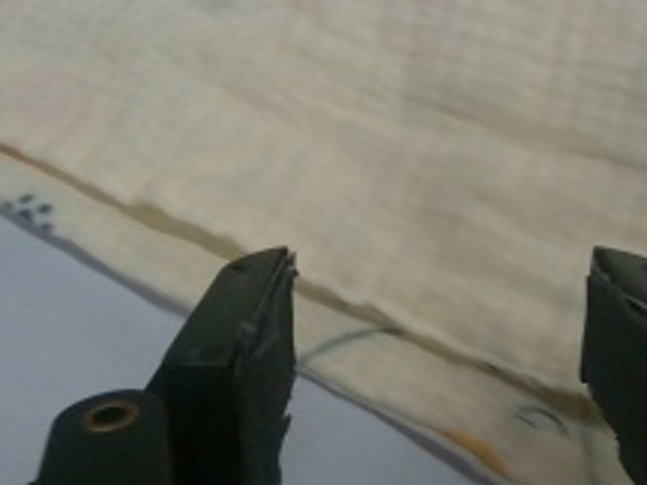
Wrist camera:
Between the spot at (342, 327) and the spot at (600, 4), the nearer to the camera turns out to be the spot at (342, 327).
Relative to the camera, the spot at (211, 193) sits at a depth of 7.1 inches.
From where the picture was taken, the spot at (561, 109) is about 6.8 inches away.
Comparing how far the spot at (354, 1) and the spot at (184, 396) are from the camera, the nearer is the spot at (184, 396).
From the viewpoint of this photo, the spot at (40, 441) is 6.0 inches away.
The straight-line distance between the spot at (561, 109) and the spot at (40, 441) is 6.1 inches.
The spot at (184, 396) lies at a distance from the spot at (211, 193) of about 4.5 inches.
